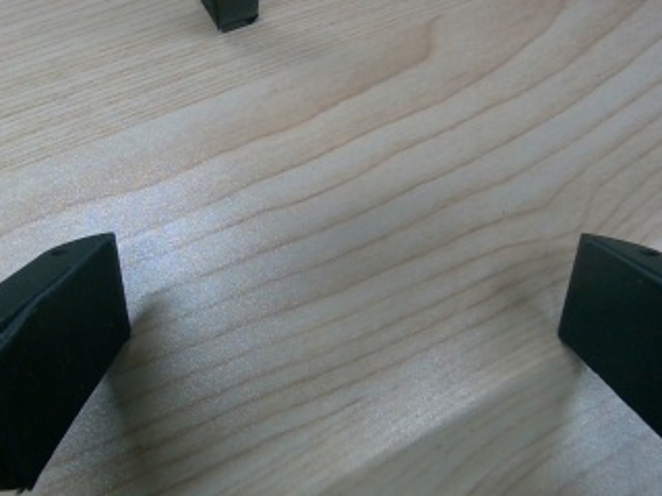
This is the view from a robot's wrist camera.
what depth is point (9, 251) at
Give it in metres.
0.130 m
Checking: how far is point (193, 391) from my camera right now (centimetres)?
11.7 cm
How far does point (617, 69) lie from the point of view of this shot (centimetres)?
17.8 cm
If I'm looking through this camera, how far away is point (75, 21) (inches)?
6.8 in
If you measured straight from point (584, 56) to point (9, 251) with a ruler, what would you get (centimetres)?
21.6 cm
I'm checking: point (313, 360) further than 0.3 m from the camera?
no
